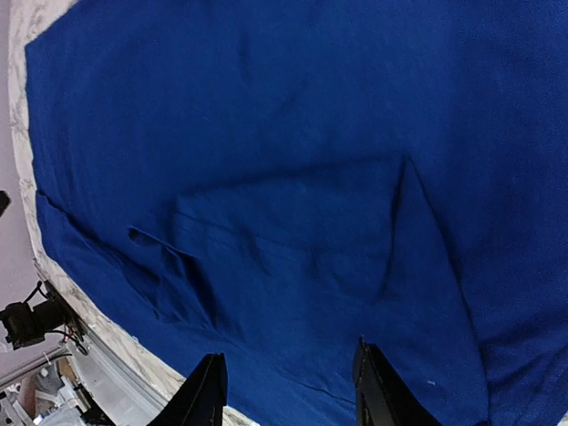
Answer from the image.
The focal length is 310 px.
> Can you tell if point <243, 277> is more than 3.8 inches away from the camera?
Yes
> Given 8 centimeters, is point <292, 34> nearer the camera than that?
No
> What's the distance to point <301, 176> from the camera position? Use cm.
13.2 centimeters
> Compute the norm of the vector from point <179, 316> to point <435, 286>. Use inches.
6.1 inches
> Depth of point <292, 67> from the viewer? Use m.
0.124 meters
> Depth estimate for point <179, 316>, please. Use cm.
19.1 centimeters
